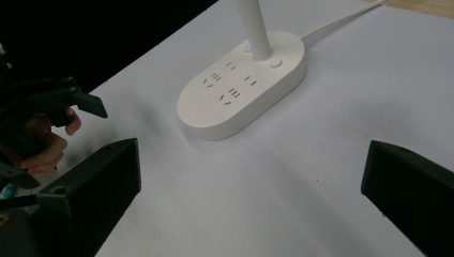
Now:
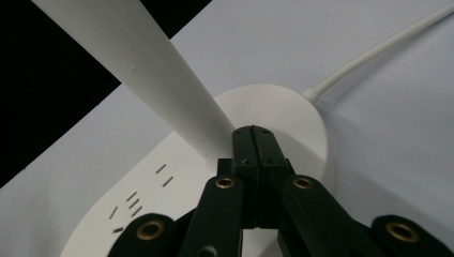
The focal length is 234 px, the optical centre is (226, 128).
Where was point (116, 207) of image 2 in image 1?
[206, 79]
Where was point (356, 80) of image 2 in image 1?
[322, 36]
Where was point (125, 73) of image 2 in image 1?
[246, 10]
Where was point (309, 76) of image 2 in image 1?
[301, 33]
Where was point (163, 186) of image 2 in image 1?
[231, 69]
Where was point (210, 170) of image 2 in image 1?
[255, 62]
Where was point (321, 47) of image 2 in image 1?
[309, 20]
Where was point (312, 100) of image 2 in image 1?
[300, 40]
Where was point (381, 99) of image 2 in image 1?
[330, 44]
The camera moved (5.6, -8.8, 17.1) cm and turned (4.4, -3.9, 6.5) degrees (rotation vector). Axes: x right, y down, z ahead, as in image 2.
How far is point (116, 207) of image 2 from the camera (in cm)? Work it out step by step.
In image 1: (206, 79)
Lens distortion: small
Corrected for the turn = (206, 79) rotated by (-4.4, 3.9, -6.5) degrees = (218, 99)
Parallax in y = 99 - 207 = -108 px
Pixels from centre = 99 - 128 = -29 px
Depth = (focal length * move down - pixels from centre * move ahead) / parallax = (234 * (-8.8) - (-29) * 17.1) / (-108) = (-2059.2 - (-495.9)) / (-108) = -1563.3 / (-108) = 14.5 cm
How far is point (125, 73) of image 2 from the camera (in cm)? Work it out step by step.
In image 1: (246, 10)
Lens distortion: small
Corrected for the turn = (246, 10) rotated by (-4.4, 3.9, -6.5) degrees = (249, 29)
Parallax in x = 249 - 125 = 124 px
Pixels from centre = 249 - 226 = 23 px
Depth = (focal length * move right - pixels from centre * move ahead) / parallax = (234 * 5.6 - 23 * 17.1) / 124 = (1310.4 - 393.3) / 124 = 917.1 / 124 = 7.4 cm
